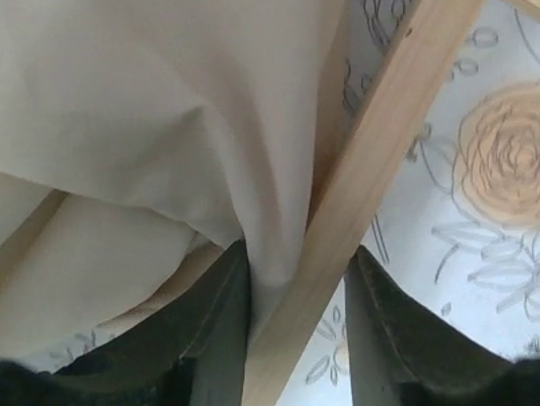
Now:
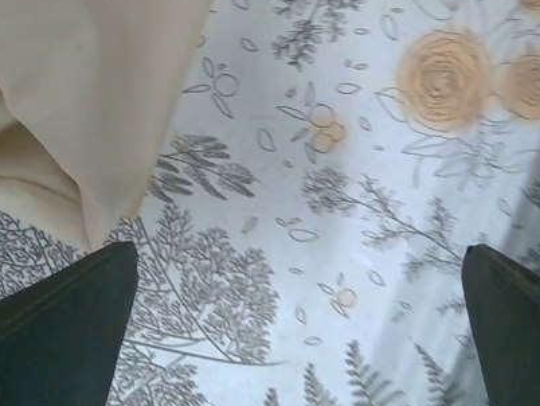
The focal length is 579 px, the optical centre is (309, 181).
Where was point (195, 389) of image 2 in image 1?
out of view
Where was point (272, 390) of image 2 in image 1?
out of view
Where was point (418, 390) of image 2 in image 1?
out of view
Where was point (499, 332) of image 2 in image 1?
on the gripper
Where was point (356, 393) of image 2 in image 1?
out of view
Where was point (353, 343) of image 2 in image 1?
out of view
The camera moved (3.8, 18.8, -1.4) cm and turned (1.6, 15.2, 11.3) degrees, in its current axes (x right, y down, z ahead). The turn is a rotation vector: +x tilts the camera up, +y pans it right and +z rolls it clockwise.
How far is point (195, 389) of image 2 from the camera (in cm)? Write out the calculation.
Same point in image 1: out of view, so can't triangulate
Estimated depth ≈ 21.6 cm
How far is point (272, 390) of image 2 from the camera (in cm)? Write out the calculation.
Same point in image 1: out of view, so can't triangulate
Estimated depth ≈ 22.5 cm
